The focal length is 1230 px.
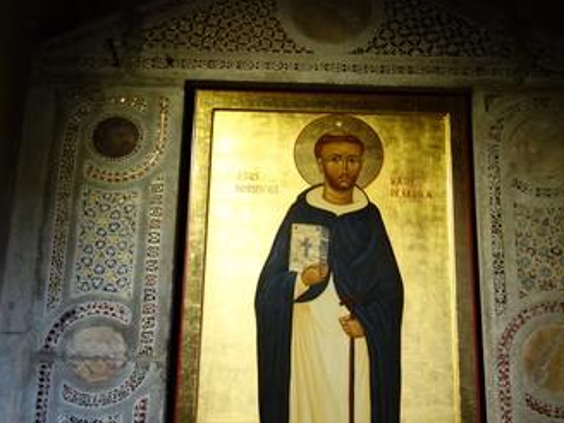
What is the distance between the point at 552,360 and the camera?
4.38 metres

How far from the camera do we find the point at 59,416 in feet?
14.0

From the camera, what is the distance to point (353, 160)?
4.73 metres

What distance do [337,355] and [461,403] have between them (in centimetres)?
47

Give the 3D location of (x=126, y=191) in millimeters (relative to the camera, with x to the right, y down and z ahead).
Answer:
(-586, -73, 4668)

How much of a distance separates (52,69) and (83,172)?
0.46 metres

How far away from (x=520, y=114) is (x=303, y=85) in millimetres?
861

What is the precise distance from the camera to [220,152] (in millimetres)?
4741

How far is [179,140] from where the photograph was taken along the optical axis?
4.74 m

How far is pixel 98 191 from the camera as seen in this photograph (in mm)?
4668

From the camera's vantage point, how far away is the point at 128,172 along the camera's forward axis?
470 cm

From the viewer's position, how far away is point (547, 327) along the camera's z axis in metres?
4.43

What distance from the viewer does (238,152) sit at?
15.6 ft

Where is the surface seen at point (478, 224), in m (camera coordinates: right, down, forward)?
(0.74, 0.05, 4.62)

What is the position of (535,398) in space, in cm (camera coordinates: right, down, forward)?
(90, 67, 433)

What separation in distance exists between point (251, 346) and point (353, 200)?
0.70 metres

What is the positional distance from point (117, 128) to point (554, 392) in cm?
193

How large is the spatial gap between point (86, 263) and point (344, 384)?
3.43ft
